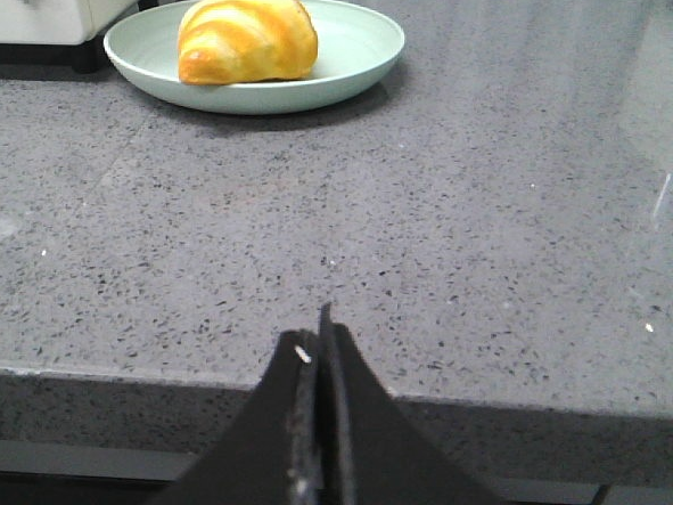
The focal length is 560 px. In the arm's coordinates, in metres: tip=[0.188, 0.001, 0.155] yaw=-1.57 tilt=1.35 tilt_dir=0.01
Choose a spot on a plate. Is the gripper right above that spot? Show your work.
Plate: pixel (360, 43)
Going straight down, the gripper lands: below the image
Error right in the image ≈ 0.034 m
Error up in the image ≈ 0.331 m
Image right, in the arm's axes = (cos(yaw), sin(yaw)) = (cos(-1.57), sin(-1.57)) = (0.001, -1.000)
Image up, in the arm's axes = (-sin(yaw), cos(yaw)) = (1.000, 0.001)
Move = error right · image right + error up · image up = 0.034 · (0.001, -1.000) + 0.331 · (1.000, 0.001) = (0.331, -0.034) m
Target = tip + move = (0.188, 0.001) + (0.331, -0.034) = (0.519, -0.033) m
Length of the move = √(0.331² + (-0.034)²) = 0.333 m
Lined up (within 0.02 m)? 0.333 ≥ 0.02, so no
